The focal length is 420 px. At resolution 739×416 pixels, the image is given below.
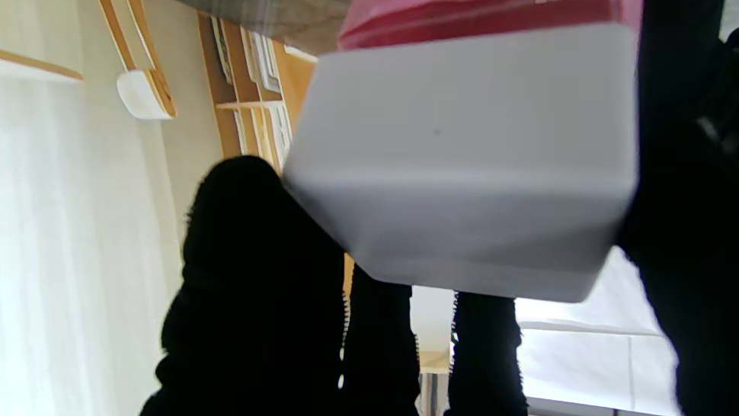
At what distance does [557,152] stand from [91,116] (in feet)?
1.32

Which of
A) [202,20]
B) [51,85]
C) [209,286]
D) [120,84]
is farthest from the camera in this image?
[202,20]

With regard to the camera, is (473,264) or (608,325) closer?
(473,264)

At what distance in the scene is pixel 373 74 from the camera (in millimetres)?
86

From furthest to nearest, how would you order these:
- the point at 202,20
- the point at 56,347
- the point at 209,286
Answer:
the point at 202,20 > the point at 56,347 > the point at 209,286

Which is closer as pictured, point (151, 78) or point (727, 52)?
point (727, 52)

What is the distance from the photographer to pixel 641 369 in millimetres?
1526

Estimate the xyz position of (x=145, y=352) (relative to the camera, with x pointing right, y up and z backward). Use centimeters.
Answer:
(-19.1, -12.3, -34.9)

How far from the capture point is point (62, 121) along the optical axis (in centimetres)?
34.2

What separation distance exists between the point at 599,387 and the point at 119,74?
1815 millimetres

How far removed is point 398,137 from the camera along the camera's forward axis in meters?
0.08

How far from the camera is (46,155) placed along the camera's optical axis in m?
0.33

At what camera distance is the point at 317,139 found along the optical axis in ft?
0.28

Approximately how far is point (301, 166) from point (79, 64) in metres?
0.39

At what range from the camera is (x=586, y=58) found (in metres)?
0.07

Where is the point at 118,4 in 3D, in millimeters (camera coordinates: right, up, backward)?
(-240, 194, -408)

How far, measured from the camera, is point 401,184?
7.7 centimetres

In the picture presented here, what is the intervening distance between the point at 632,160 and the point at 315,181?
0.178 ft

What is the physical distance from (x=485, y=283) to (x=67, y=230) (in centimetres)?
34.4

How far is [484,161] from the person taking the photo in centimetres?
7.1

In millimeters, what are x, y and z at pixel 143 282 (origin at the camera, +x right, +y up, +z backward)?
(-196, -65, -360)

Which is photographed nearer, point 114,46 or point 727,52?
point 727,52

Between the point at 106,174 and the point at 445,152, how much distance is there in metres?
0.37
